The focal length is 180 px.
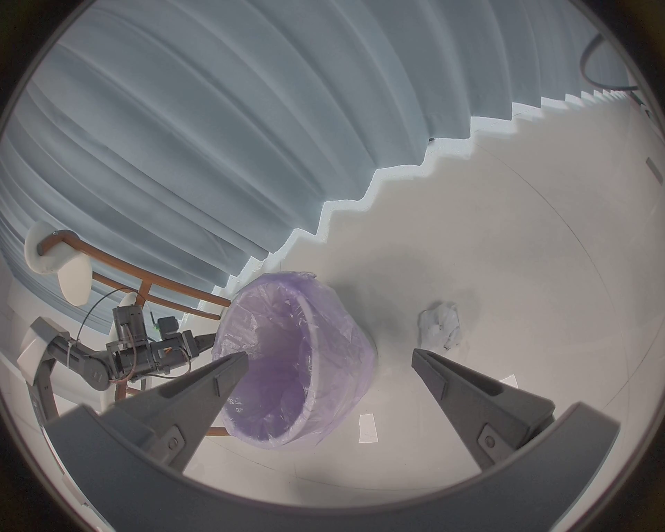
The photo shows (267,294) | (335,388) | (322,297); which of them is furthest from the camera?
(267,294)

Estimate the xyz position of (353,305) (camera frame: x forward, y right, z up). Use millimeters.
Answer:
(424, 53, -94)

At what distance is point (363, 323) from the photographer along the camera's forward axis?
15.47 inches

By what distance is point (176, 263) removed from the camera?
636 mm

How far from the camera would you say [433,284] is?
1.087 ft

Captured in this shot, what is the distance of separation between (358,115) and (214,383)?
0.53 meters

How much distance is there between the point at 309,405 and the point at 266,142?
1.762 ft

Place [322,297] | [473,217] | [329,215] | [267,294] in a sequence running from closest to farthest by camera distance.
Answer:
[322,297] < [267,294] < [473,217] < [329,215]

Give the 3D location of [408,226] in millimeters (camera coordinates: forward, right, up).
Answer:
(413, 188, 98)

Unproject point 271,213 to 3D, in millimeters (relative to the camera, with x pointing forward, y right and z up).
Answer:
(572, -200, 176)

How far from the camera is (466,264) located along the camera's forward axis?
30.2 cm

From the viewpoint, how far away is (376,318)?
0.38m

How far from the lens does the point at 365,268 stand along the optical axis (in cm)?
44.6

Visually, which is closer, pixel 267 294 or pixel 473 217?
pixel 267 294

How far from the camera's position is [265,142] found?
15.39 inches

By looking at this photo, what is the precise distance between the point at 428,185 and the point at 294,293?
1.453ft

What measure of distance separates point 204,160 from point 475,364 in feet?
2.47

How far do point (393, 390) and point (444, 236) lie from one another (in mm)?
334

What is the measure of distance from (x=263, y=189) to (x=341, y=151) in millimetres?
220

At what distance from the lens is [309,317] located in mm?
184

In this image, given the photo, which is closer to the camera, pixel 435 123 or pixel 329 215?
pixel 435 123

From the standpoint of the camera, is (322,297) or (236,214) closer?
(322,297)

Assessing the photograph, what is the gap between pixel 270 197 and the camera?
17.76 inches
